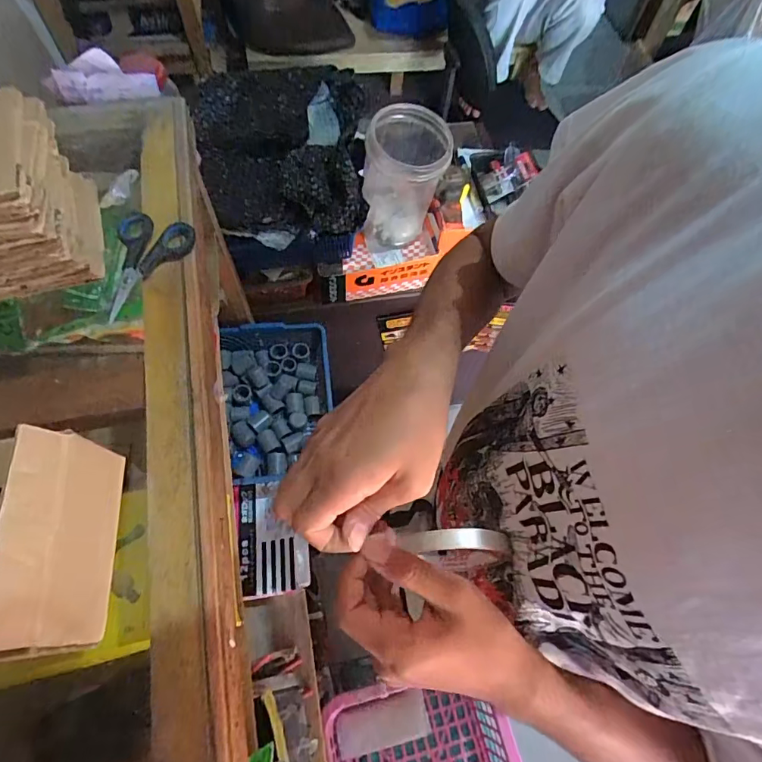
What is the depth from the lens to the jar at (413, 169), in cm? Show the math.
Edges: (408, 103), (399, 248)
True size across the line of sight ≈ 26.1 cm
Size in the image = √((408 − 399)² + (248 − 103)²) = 145 px
Focal length ≈ 460 px
Distance from the camera = focal length × true size / size in the image = 460 × 26.1 / 145 = 82.8 cm
